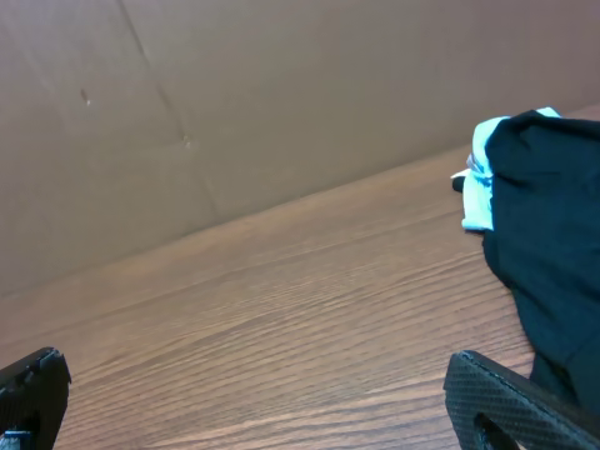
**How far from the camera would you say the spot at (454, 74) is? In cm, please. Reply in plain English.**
From the lens, the spot at (454, 74) is about 59.1cm away.

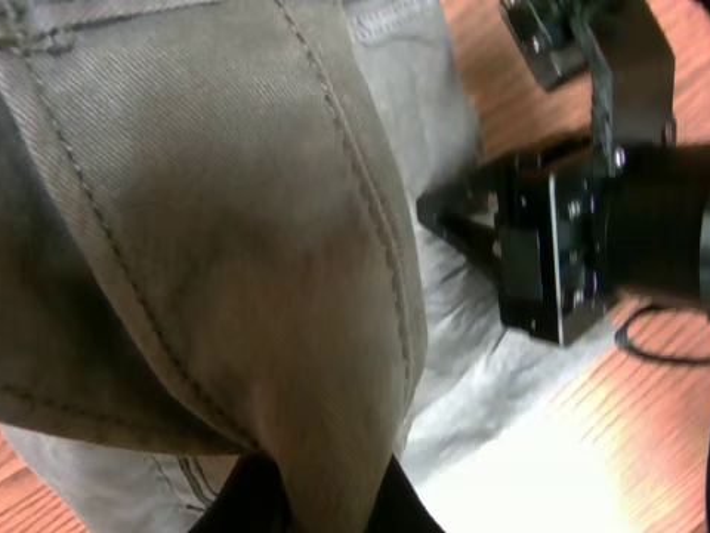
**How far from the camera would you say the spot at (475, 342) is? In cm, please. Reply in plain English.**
From the lens, the spot at (475, 342) is about 28.8cm away.

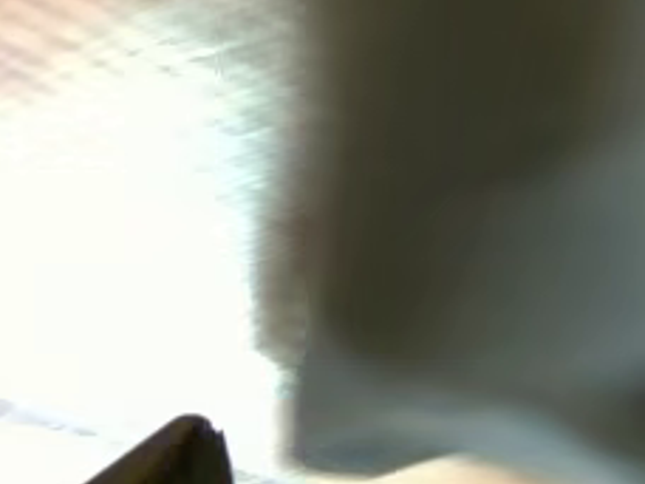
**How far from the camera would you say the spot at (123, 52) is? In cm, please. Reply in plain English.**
From the lens, the spot at (123, 52) is about 9.8cm away.

